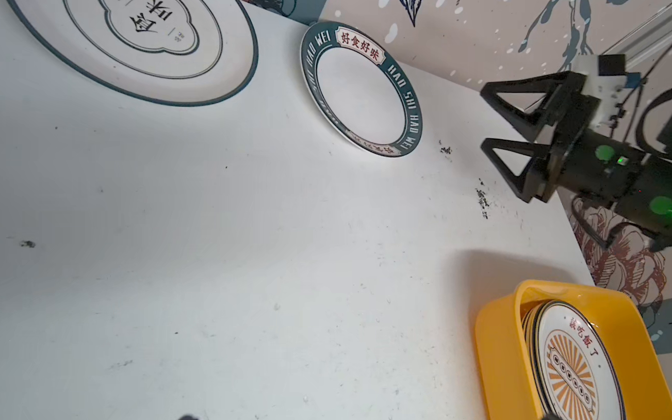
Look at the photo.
Camera distance of the surface at column 9, row 358 in centimeters? Round it. Don't use digits.
twenty centimetres
For this image, determine the depth of the surface at column 179, row 149. Give it in centimeters. Round it. Don't use digits.
thirty centimetres
Which is more close to camera, the surface at column 35, row 296 or the surface at column 361, row 283?
the surface at column 35, row 296
Which is further off, the surface at column 14, row 235 or the surface at column 590, row 355?
the surface at column 590, row 355
Distance between the surface at column 9, row 358 and the surface at column 361, row 283 please
Give it in centimeters. Round it. Don't use digits.
twenty-four centimetres
Distance of the surface at column 95, row 283 from the lens in centimeters? Round it. Don't use digits.
twenty-three centimetres
